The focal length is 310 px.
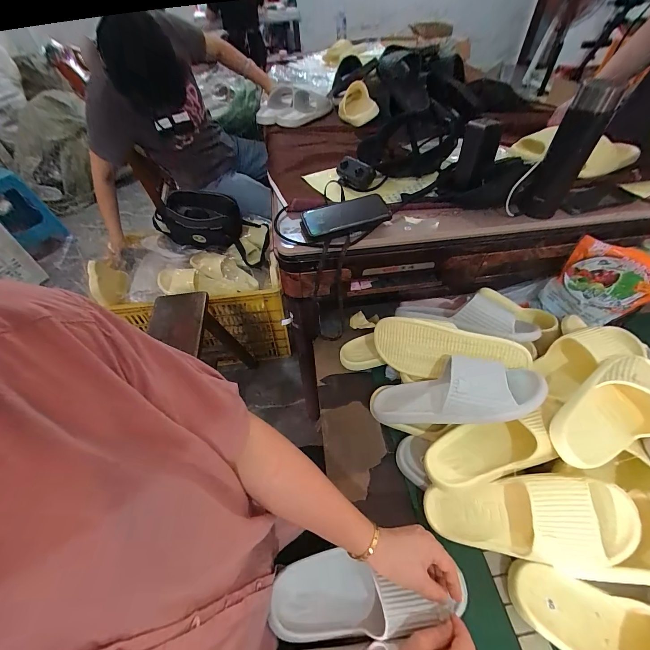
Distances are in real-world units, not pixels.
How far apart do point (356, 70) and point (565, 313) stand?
1.046m

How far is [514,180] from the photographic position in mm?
602

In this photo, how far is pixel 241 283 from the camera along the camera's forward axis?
3.736 ft

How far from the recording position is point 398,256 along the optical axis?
23.38 inches

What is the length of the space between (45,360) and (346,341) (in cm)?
57.8

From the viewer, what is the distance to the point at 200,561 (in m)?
0.259

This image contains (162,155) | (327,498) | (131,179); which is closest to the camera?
(327,498)

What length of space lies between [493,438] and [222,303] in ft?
2.930

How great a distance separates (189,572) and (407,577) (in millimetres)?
274

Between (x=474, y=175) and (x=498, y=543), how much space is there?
0.666 metres

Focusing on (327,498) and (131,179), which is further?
(131,179)

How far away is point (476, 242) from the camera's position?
23.82 inches

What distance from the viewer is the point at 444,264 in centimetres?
63.0

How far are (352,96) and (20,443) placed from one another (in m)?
1.368

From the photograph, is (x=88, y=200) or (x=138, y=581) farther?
(x=88, y=200)

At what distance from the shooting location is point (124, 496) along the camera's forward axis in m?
0.210

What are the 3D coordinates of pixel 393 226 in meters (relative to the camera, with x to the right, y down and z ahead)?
(0.133, -0.192, 0.595)

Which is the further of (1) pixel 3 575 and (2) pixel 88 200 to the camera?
(2) pixel 88 200

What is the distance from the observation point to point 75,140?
81.84 inches

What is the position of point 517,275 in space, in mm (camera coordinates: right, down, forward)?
(441, -114, 702)

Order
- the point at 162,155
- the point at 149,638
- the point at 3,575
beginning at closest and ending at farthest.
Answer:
the point at 3,575, the point at 149,638, the point at 162,155

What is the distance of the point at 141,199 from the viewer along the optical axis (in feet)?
7.571

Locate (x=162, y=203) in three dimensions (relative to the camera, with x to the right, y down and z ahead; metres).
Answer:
(-0.698, -0.523, 1.318)
